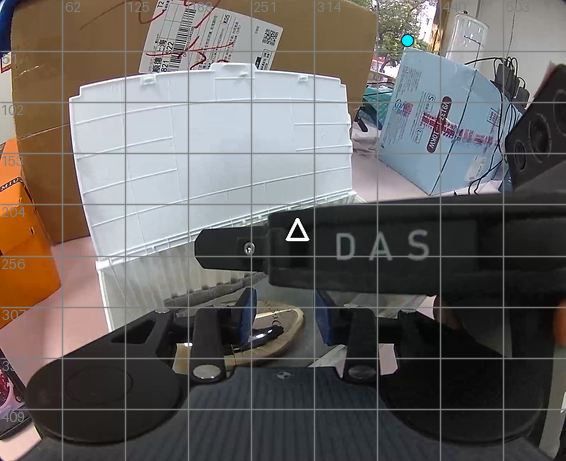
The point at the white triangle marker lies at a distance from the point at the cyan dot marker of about 4147mm.
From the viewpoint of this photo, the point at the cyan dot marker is 2709mm away.
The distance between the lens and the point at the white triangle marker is 60mm.
